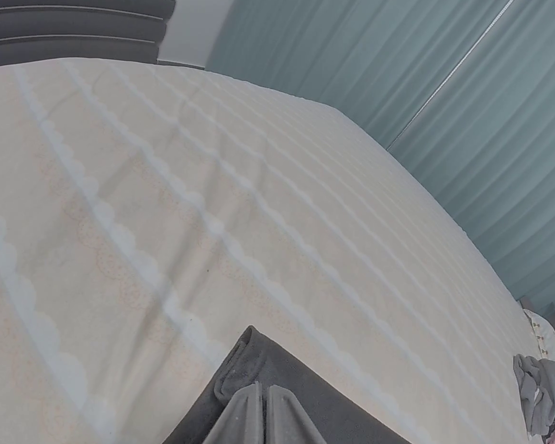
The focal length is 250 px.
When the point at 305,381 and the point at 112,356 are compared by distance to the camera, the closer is the point at 112,356.
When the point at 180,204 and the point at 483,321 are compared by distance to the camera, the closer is the point at 180,204.
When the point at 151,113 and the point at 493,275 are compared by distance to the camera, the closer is the point at 151,113.
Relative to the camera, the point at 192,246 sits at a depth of 19 cm.
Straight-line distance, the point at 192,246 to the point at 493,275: 126 cm.
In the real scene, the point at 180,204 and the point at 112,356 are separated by 14 cm, point to point.
